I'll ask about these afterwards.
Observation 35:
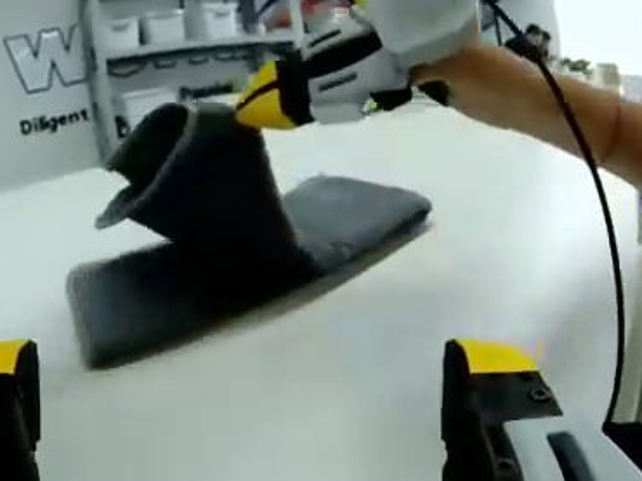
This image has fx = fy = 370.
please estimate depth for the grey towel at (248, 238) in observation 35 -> The estimated depth of the grey towel at (248, 238) in observation 35 from the camera is 1.0 feet.
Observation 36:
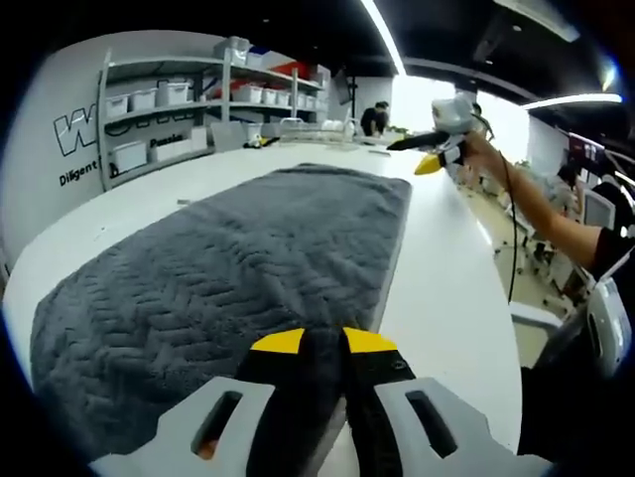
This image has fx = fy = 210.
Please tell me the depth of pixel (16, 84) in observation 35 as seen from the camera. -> The distance from the camera to pixel (16, 84) in observation 35 is 5.6 feet.
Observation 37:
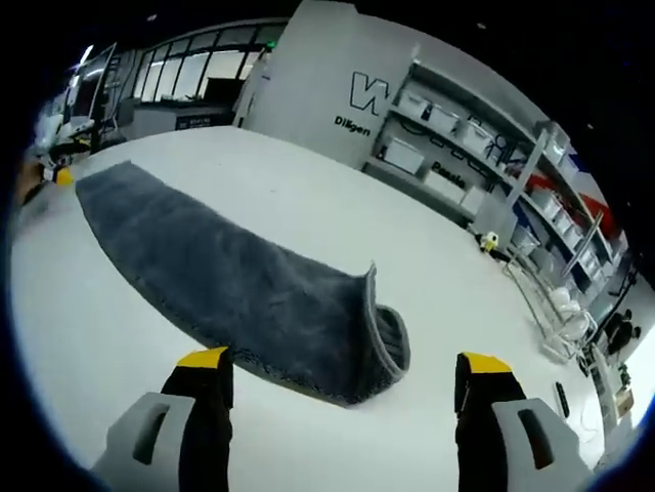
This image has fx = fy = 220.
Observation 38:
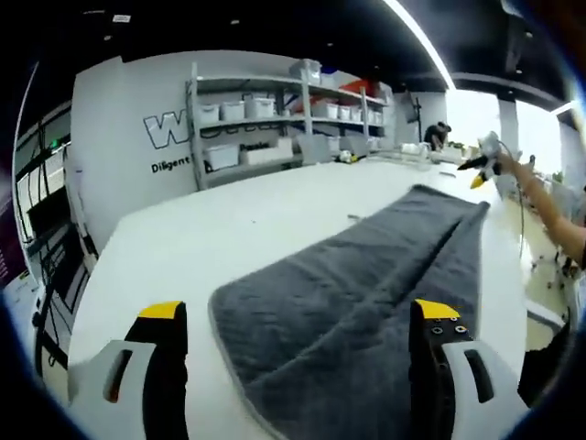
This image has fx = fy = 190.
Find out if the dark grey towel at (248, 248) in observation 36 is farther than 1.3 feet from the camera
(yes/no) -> No
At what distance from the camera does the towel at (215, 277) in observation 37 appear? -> The towel at (215, 277) in observation 37 has a depth from the camera of 0.7 feet.
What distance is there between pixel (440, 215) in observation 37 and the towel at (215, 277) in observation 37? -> The straight-line distance between pixel (440, 215) in observation 37 and the towel at (215, 277) in observation 37 is 3.1 feet.
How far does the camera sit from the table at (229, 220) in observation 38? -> Along the camera's viewing axis, the table at (229, 220) in observation 38 is 1.7 feet out.
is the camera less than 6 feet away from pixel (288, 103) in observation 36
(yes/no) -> No
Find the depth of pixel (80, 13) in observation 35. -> The range from the camera to pixel (80, 13) in observation 35 is 6.1 feet.
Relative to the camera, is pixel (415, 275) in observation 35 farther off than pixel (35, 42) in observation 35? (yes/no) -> No
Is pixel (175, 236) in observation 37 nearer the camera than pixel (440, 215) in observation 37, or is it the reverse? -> The nearer to the camera, of pixel (175, 236) in observation 37 and pixel (440, 215) in observation 37, is pixel (175, 236) in observation 37.
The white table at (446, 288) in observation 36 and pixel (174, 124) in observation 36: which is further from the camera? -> Seen from the camera, of the white table at (446, 288) in observation 36 and pixel (174, 124) in observation 36 the further one is pixel (174, 124) in observation 36.
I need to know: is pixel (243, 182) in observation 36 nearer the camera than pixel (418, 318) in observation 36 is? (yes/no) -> No
